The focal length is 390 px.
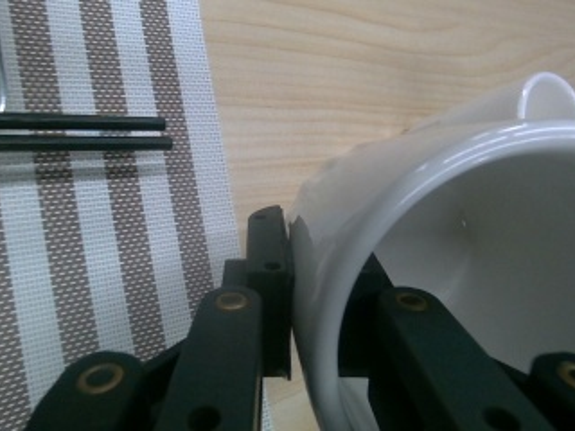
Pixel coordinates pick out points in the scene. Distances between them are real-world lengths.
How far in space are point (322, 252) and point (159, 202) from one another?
0.092 metres

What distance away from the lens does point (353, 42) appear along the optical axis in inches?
8.40

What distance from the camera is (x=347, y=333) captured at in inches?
3.20

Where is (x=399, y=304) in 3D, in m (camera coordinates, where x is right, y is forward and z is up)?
(0.021, 0.074, -0.017)

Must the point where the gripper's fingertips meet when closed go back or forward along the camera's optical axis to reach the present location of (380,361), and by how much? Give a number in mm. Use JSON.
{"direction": "back", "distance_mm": 38}

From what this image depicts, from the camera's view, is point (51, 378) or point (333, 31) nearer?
point (51, 378)

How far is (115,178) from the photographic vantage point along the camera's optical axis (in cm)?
14.0

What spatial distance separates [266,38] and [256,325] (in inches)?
6.11

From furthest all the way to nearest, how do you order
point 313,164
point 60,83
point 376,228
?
point 313,164 → point 60,83 → point 376,228

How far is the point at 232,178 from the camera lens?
165 mm

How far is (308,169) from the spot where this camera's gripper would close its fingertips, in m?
0.079

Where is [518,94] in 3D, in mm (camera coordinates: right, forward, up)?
(93, 164, 49)

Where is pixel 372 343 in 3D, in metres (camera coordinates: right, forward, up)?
(0.017, 0.080, -0.026)

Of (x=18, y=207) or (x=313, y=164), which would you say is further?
(x=313, y=164)

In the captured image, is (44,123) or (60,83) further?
(60,83)

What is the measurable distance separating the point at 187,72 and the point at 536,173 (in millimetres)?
128

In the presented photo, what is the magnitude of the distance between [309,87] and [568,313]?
0.138m

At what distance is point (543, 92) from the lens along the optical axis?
0.183 meters

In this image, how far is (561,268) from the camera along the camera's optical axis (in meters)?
0.123

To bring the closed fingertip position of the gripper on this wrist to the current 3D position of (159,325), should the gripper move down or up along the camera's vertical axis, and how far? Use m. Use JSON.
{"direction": "down", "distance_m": 0.034}

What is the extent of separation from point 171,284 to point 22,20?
10.7 centimetres

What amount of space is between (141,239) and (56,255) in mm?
29

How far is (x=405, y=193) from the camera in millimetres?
69

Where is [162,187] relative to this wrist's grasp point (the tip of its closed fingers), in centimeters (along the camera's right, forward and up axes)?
(-5.0, 3.5, 1.8)

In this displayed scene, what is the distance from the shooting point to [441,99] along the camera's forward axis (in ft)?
0.817

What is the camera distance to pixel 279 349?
0.081 m

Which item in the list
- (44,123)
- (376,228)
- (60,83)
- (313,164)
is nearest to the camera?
(376,228)
